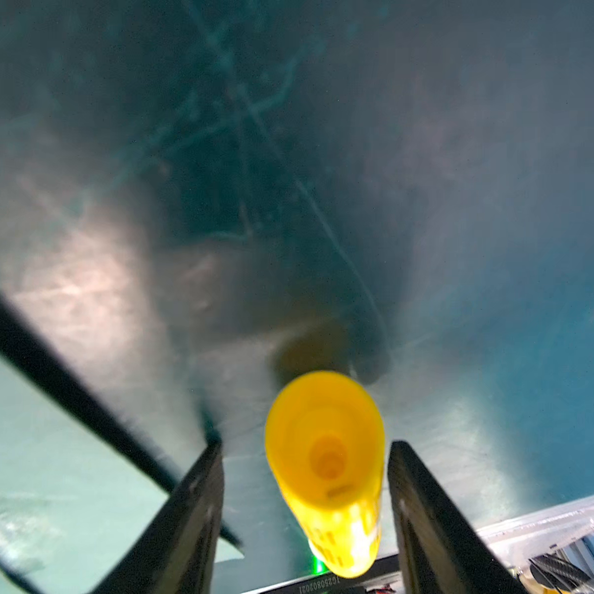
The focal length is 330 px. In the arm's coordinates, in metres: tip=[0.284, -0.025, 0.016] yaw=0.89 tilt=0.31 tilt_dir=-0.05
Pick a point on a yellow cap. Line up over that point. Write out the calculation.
Yellow cap: pixel (324, 436)
Spot straight below the gripper: (308, 422)
Error right in the picture ≈ -0.001 m
Error up in the picture ≈ 0.026 m (as if seen from straight overhead; perspective puts the point's pixel below the landing spot)
Picture right, in the arm's axes = (cos(yaw), sin(yaw)) = (cos(0.89), sin(0.89)) = (0.629, 0.777)
Picture up, in the arm's axes = (-sin(yaw), cos(yaw)) = (-0.777, 0.629)
Move = error right · picture right + error up · picture up = -0.001 · (0.629, 0.777) + 0.026 · (-0.777, 0.629) = (-0.021, 0.016) m
Goal = tip + move = (0.284, -0.025) + (-0.021, 0.016) = (0.263, -0.009) m
Distance to move = √((-0.021)² + 0.016²) = 0.026 m
Lined up already (within 0.02 m)? 0.026 ≥ 0.02, so no
